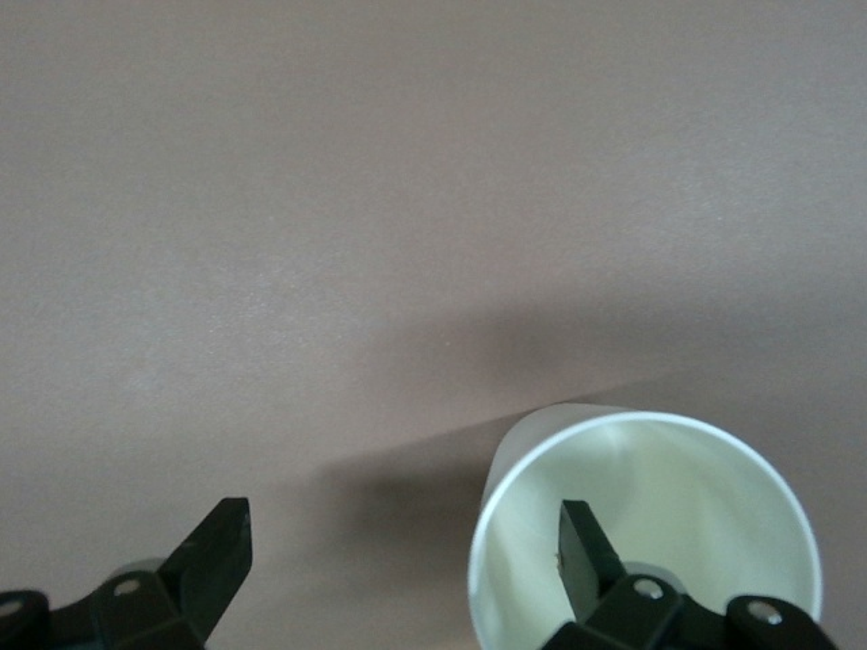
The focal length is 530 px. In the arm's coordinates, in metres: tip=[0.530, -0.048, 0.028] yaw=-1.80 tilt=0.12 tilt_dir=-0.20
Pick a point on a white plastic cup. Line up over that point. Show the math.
White plastic cup: at (684, 500)
Going straight down, the gripper lands at: (410, 499)
Error right in the picture ≈ 0.095 m
Error up in the picture ≈ 0.003 m
Picture right, in the arm's axes = (cos(yaw), sin(yaw)) = (cos(-1.80), sin(-1.80)) = (-0.227, -0.974)
Picture up, in the arm's axes = (-sin(yaw), cos(yaw)) = (0.974, -0.227)
Move = error right × picture right + error up × picture up = 0.095 × (-0.227, -0.974) + 0.003 × (0.974, -0.227) = (-0.019, -0.093) m
Target = tip + move = (0.530, -0.048) + (-0.019, -0.093) = (0.511, -0.141) m
Distance to move = √((-0.019)² + (-0.093)²) = 0.095 m
Lined up before the move (within 0.02 m)? 0.095 ≥ 0.02, so no
